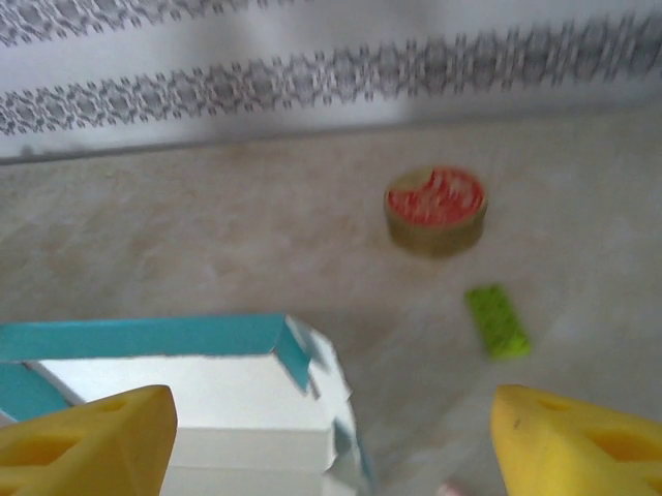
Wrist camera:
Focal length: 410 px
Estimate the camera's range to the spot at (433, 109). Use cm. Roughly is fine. About 56 cm
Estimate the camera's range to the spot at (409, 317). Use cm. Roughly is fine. About 35 cm
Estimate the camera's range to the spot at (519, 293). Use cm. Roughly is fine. About 35 cm
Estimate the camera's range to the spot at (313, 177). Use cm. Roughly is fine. About 52 cm
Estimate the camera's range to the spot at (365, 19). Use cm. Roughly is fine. About 49 cm
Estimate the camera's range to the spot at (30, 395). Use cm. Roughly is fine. About 27 cm
